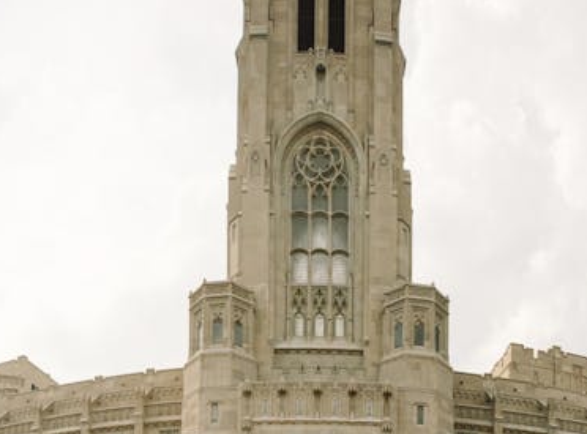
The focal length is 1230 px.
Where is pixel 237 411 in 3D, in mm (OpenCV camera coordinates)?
(-3364, 11707, 73950)

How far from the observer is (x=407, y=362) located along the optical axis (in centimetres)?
7552

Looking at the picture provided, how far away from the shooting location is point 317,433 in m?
72.1

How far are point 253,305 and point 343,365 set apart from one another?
6.97m

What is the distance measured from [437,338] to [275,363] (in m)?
10.5

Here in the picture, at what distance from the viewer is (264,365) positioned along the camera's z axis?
7845 centimetres

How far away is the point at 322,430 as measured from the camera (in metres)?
72.1

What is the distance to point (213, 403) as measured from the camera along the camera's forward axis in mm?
74297

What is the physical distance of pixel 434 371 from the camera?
2986 inches

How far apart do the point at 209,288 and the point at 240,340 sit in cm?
384

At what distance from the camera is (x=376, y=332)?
79011mm

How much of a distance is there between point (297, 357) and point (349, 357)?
11.0 ft

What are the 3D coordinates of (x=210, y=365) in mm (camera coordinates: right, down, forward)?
(-5057, 9099, 75204)

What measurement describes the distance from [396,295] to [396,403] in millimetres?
7273

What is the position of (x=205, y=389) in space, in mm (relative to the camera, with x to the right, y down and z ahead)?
(-5301, 10458, 74567)

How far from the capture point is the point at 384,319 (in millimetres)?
78386

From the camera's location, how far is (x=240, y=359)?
76233 millimetres

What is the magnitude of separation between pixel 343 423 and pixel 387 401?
3.03 m
